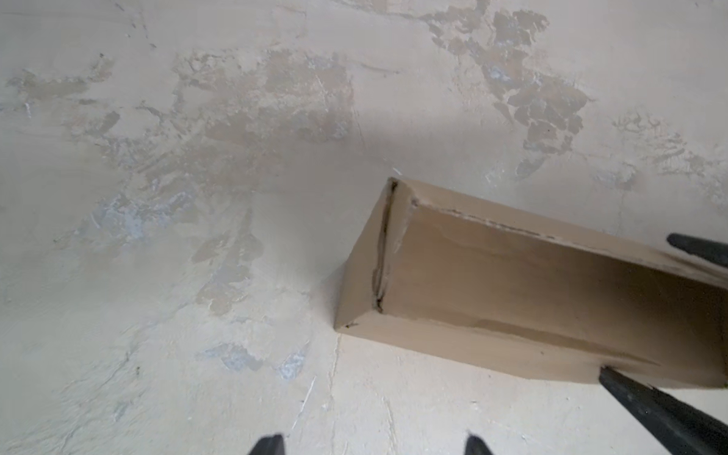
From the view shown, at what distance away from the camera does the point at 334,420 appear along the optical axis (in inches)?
10.98

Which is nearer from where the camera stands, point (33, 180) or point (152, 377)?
point (152, 377)

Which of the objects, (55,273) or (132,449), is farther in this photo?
(55,273)

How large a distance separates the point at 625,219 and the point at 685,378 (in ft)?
0.759

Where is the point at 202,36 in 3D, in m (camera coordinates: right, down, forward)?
(-0.133, -0.148, 0.341)

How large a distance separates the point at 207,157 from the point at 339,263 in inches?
4.96

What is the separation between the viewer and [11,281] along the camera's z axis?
0.271 meters

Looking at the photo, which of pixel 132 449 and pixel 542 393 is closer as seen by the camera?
pixel 132 449

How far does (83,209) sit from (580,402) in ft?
1.268

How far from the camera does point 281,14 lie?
360mm

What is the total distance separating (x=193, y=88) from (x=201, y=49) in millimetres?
35

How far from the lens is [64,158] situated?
0.975 ft

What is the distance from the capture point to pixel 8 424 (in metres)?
0.250

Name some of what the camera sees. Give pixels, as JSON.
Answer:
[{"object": "paper box", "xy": [536, 284]}]

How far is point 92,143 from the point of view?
30.4 cm

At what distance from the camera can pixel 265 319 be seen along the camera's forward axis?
0.951 feet

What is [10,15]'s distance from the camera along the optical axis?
1.051ft

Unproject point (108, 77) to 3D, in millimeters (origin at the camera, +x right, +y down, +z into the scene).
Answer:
(-197, -108, 319)
